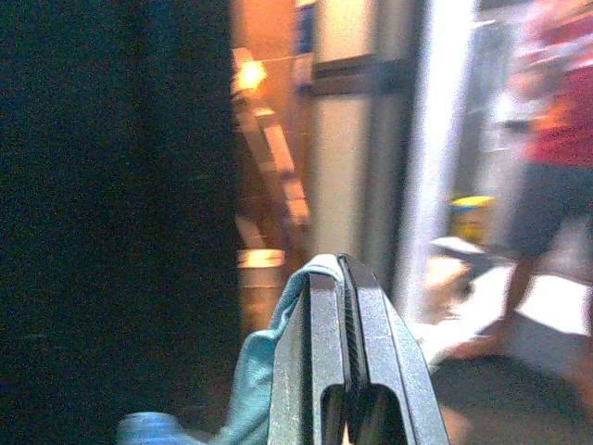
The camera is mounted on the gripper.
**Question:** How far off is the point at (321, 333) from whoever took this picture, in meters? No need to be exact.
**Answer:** ~0.07 meters.

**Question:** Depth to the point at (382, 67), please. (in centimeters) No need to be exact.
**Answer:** ~94 centimeters.

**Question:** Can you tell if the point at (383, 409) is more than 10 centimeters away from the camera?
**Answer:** No.

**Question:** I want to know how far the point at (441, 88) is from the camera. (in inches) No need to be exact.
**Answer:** ~40 inches.

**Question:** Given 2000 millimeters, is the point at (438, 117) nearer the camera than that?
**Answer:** Yes.

